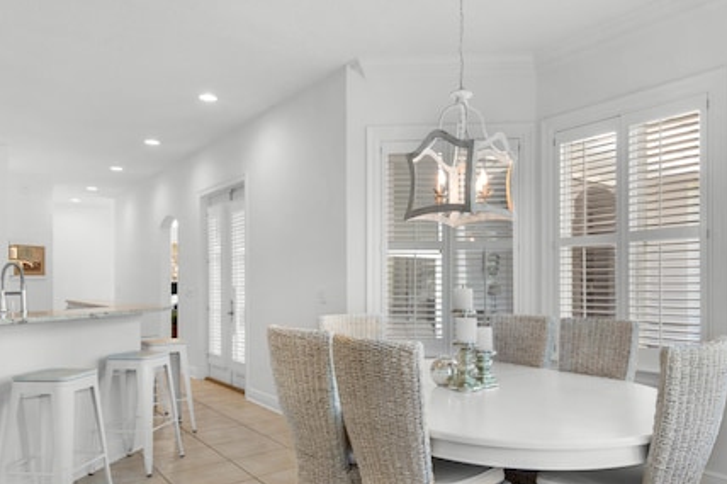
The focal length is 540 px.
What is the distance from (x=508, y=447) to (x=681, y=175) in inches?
90.6

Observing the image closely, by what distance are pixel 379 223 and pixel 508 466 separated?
8.86 ft

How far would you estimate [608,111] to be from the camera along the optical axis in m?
3.46

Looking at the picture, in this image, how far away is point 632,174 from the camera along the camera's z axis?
3.32 meters

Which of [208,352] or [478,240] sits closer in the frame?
[478,240]

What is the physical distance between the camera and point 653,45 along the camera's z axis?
129 inches

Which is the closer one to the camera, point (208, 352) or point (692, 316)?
point (692, 316)

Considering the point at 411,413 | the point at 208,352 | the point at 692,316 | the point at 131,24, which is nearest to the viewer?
the point at 411,413

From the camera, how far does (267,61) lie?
4316 millimetres

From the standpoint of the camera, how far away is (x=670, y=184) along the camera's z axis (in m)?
3.12

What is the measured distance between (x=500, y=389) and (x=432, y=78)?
260cm

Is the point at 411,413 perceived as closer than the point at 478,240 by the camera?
Yes

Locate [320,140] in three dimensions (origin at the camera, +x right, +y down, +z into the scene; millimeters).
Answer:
(-328, -823, 4607)

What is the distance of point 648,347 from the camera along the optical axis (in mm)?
3175

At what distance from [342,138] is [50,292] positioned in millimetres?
5888

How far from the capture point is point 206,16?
3.66 metres

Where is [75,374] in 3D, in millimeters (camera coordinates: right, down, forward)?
(-1499, 710, 3067)

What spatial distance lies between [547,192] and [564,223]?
10.2 inches

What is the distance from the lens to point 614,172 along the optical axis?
11.3 ft

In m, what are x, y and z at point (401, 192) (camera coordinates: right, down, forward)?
(0.31, -0.37, 4.17)

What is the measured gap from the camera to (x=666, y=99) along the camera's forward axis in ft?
10.4

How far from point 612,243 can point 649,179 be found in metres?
0.47

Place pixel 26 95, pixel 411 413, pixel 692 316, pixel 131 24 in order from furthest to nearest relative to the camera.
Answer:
pixel 26 95, pixel 131 24, pixel 692 316, pixel 411 413
